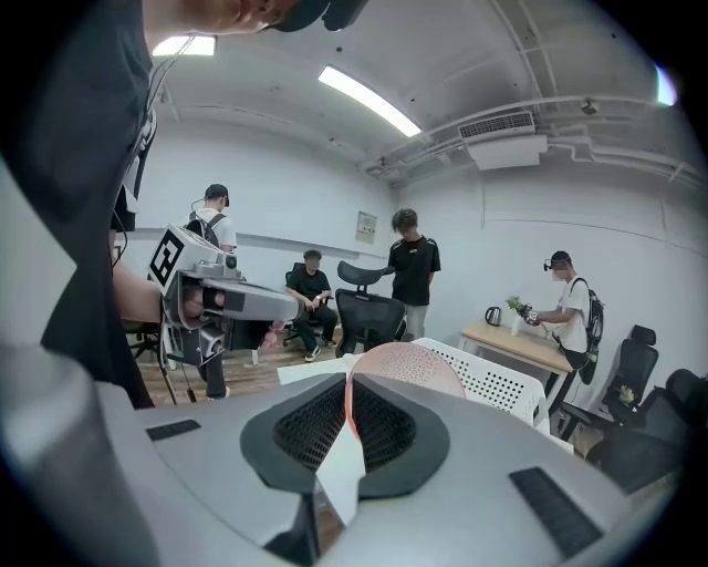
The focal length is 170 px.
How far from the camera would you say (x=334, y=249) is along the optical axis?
2.948 meters

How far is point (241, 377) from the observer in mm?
1429

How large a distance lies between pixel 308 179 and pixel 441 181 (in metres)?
2.372

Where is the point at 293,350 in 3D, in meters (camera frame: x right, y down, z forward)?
(-0.783, 0.821, 2.147)

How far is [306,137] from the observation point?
6.878 ft

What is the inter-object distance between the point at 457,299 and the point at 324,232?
97.11 inches

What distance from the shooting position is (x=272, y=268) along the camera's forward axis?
245.2 centimetres

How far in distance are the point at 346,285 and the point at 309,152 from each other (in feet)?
8.130

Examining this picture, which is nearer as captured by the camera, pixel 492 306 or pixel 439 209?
pixel 492 306

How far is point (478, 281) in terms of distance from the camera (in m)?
2.148

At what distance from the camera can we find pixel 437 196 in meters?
2.629

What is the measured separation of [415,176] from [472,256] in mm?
1947

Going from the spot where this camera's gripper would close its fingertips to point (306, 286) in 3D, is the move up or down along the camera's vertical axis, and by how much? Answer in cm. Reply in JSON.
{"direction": "up", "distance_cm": 10.9}

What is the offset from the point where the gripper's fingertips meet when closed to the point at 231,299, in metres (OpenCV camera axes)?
(-0.111, -0.044, 0.038)

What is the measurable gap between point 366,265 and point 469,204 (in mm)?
2180

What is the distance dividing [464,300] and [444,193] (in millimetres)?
1911

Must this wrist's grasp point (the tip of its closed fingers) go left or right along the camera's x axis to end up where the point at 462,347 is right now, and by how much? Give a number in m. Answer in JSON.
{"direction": "right", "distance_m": 1.054}

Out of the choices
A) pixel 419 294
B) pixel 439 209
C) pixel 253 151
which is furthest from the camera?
pixel 439 209

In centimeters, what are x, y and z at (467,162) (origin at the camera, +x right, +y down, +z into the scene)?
(188.5, -207.8, 198.7)

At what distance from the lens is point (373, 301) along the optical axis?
1.093 meters

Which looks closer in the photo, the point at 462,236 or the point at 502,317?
the point at 502,317

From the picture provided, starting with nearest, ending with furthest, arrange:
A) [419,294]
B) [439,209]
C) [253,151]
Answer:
[419,294] < [253,151] < [439,209]

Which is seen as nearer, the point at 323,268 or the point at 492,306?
the point at 492,306

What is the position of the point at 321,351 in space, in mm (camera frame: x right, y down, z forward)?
(-394, 814, 2130)

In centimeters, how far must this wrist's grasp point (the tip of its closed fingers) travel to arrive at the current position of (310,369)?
59.5

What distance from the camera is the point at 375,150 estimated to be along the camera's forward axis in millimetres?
2430

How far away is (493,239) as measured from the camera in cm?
192.8
